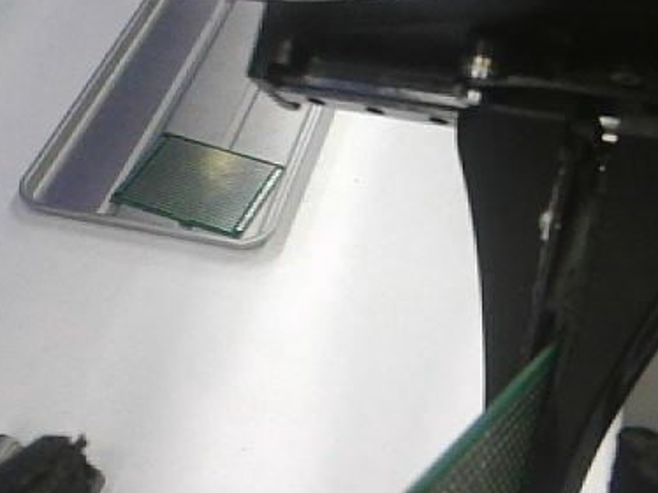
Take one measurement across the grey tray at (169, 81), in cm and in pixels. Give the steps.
Physical size ~ 15.1 cm
Opposite edges: (86, 86), (325, 129)
Size in pixels = sqrt((325 - 86)**2 + (129 - 86)**2) = 243 px
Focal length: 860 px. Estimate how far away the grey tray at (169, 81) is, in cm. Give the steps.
Distance = focal length * physical size / size in pixels = 860 * 15.1 / 243 = 53.4 cm
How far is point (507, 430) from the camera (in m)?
0.135
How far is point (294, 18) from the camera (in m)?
0.179
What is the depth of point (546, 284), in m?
0.152
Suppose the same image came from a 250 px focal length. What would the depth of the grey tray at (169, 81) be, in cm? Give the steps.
Distance = focal length * physical size / size in pixels = 250 * 15.1 / 243 = 15.5 cm
